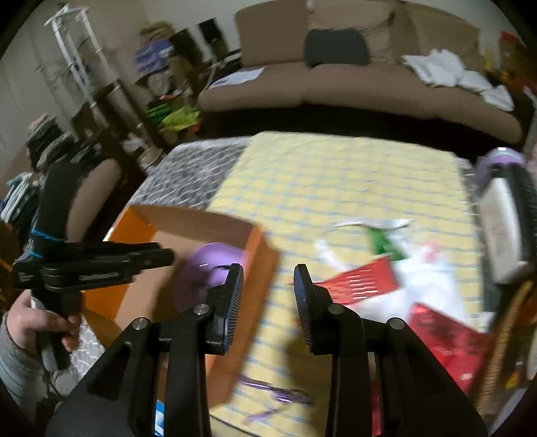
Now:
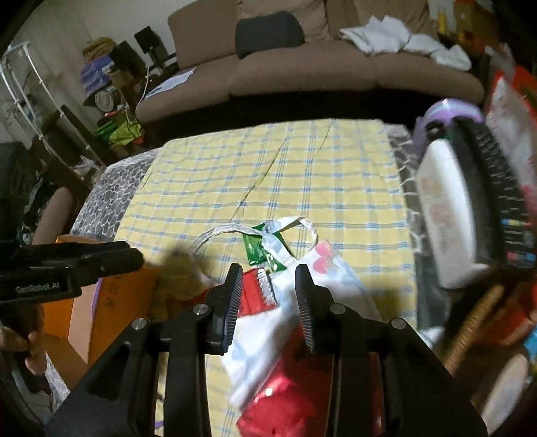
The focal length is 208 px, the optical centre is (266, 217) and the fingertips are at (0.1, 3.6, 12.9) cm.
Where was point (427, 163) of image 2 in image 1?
[489, 194]
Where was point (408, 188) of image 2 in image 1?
[475, 210]
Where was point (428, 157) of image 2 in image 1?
[490, 189]
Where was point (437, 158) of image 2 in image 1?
[497, 191]
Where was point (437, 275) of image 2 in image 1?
[492, 273]
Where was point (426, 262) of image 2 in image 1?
[485, 264]
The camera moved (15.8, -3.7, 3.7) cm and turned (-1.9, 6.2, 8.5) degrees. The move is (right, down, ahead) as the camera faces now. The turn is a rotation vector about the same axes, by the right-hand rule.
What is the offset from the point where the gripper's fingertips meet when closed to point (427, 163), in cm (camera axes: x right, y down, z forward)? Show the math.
Same point in image 1: (489, 194)
Lens distortion: too large to triangulate
Depth ≈ 19.7 cm
Right of the camera ≈ 20.2 cm
Down from the camera ≈ -6.8 cm
Offset = (right, down, depth) - fingertips = (20.2, -6.8, 19.7) - (0.1, 3.6, 12.9) = (20.1, -10.4, 6.8) cm
Would closing now pinch that exact spot? no
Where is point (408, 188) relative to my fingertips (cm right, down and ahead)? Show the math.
Same point in image 1: (475, 210)
Lens distortion: too large to triangulate
Depth ≈ 25.5 cm
Right of the camera ≈ 21.1 cm
Down from the camera ≈ -4.4 cm
Offset = (right, down, depth) - fingertips = (21.1, -4.4, 25.5) - (0.1, 3.6, 12.9) = (21.0, -8.0, 12.6) cm
Would closing now pinch that exact spot? no
